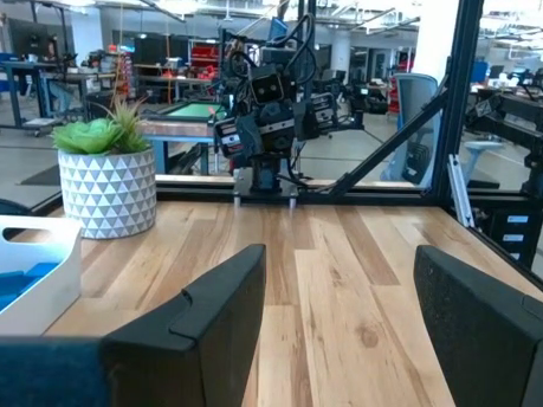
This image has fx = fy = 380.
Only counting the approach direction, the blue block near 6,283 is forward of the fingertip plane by 0.237m.
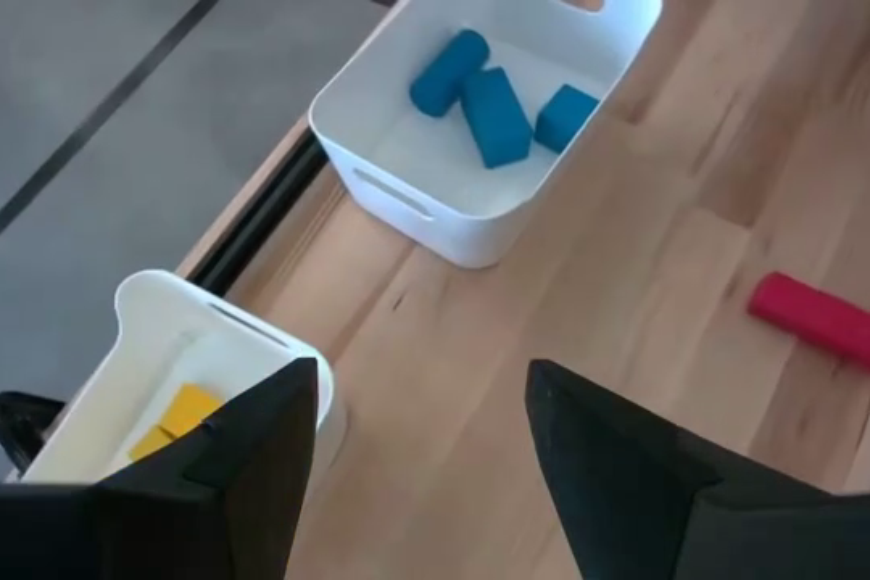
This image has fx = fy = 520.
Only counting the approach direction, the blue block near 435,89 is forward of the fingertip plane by 0.305m.
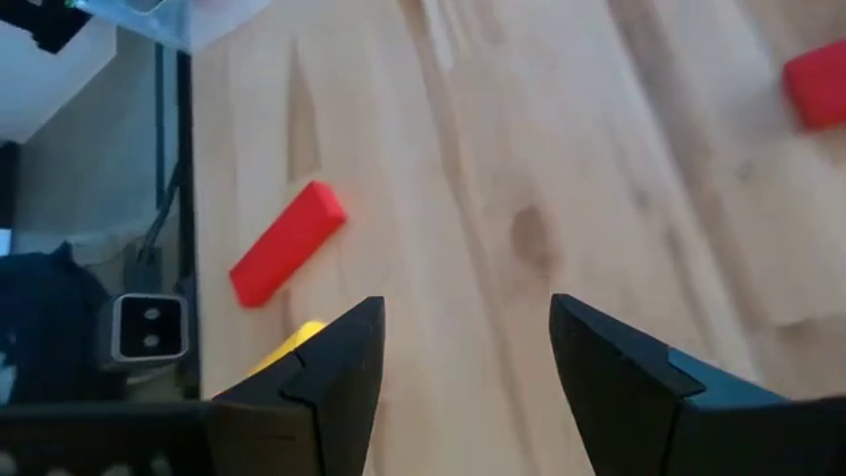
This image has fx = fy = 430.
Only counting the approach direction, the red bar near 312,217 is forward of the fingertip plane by 0.144m.
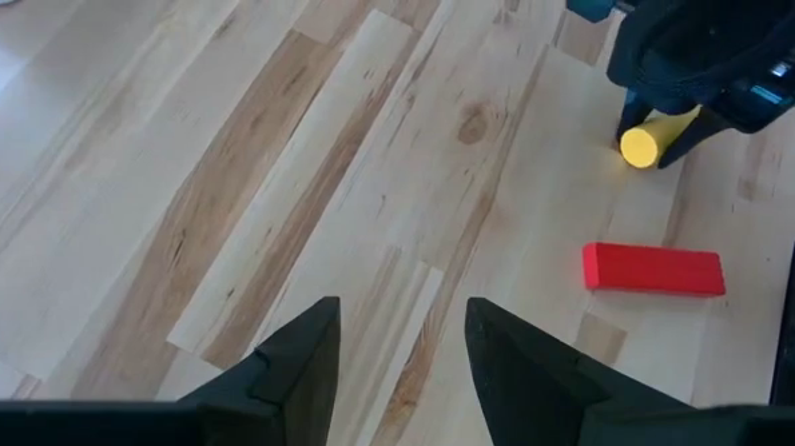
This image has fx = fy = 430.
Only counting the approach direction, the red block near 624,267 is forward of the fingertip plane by 0.162m.
